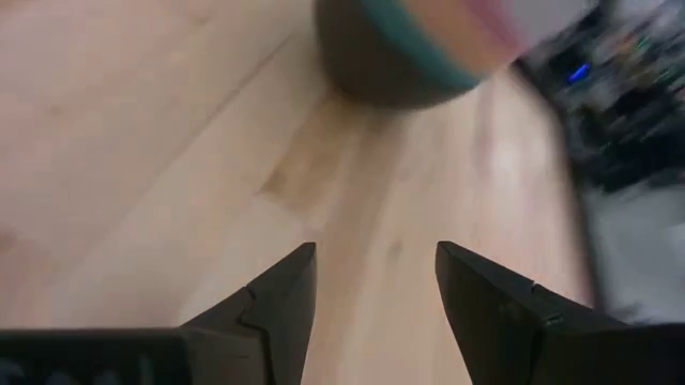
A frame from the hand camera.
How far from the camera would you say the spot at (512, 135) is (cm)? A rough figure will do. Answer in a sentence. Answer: In this image, the depth of the spot at (512, 135) is roughly 46 cm.
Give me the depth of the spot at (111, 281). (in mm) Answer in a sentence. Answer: Measured from the camera, the spot at (111, 281) is 139 mm away.
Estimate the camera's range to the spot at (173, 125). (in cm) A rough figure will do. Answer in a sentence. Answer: The spot at (173, 125) has a depth from the camera of 18 cm.
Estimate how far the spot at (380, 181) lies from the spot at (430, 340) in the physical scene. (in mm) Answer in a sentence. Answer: A straight line from the spot at (430, 340) to the spot at (380, 181) would be 116 mm long.
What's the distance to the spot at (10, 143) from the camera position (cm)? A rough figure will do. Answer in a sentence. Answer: From the viewpoint of this photo, the spot at (10, 143) is 14 cm away.
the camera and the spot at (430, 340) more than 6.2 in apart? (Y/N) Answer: Y
